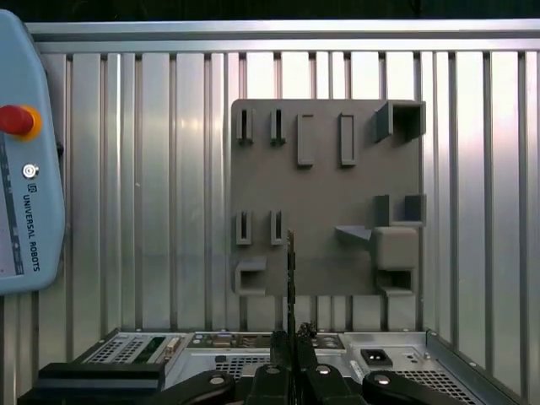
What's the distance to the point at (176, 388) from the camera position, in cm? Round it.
roughly 10 centimeters

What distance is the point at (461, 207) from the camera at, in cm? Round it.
roughly 37 centimeters

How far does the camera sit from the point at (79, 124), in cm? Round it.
roughly 37 centimeters

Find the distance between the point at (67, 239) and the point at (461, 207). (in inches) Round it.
roughly 18 inches

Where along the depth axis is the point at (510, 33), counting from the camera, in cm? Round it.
roughly 38 centimeters

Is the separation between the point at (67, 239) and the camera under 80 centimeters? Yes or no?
yes

